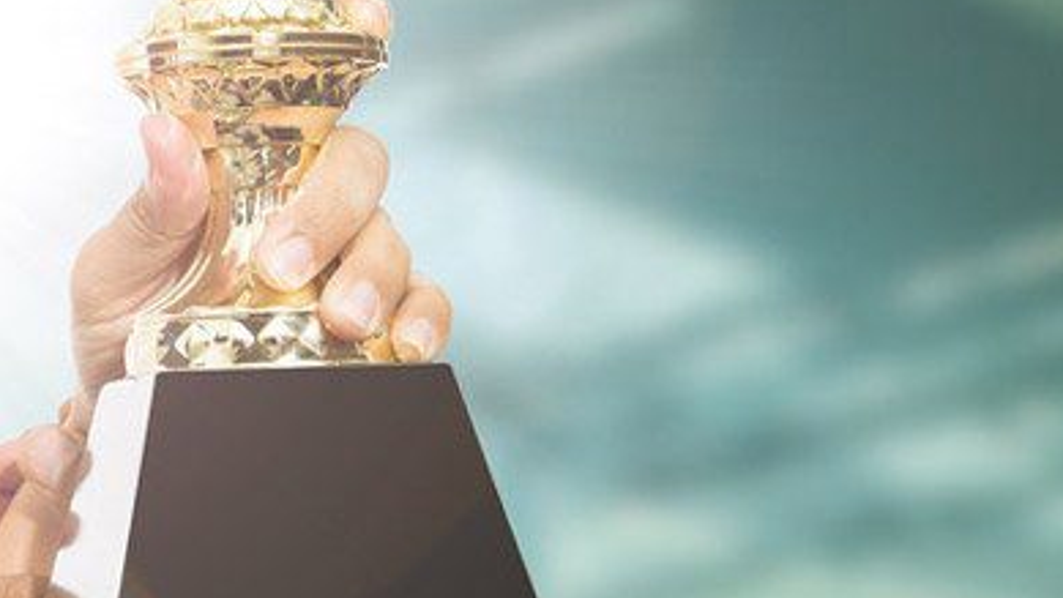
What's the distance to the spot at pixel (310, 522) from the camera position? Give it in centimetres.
approx. 87 cm
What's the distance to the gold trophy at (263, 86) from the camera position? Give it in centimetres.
approx. 91 cm
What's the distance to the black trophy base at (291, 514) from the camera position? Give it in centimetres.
approx. 87 cm
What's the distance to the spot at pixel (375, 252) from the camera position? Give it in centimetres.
approx. 92 cm
